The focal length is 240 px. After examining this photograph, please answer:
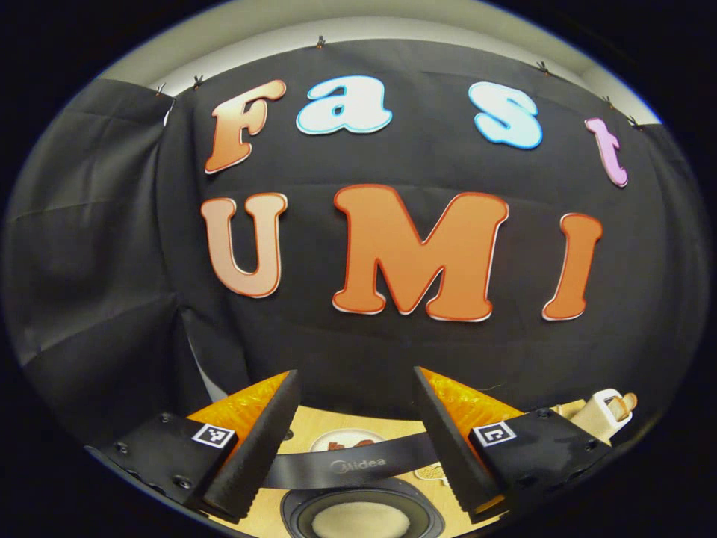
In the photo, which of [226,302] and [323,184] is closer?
[323,184]

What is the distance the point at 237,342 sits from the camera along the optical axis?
795 millimetres

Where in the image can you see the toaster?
(605, 410)

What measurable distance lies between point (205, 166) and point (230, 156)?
0.124 m

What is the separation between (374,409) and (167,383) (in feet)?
2.559

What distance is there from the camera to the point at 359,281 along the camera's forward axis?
0.546 m

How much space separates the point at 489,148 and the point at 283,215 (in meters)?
0.531

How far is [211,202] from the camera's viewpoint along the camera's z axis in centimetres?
60.8

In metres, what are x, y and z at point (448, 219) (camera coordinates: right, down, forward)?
(0.193, -0.121, 0.476)

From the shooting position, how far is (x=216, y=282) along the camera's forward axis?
0.728 meters

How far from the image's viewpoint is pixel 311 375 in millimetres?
645

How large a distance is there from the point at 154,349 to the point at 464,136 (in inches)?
46.22

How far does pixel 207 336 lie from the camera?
77.8 centimetres

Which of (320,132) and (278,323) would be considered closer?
(320,132)

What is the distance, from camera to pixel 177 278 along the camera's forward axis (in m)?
0.706

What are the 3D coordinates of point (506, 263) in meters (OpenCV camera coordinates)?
(0.333, -0.015, 0.466)

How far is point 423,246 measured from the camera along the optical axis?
0.500m
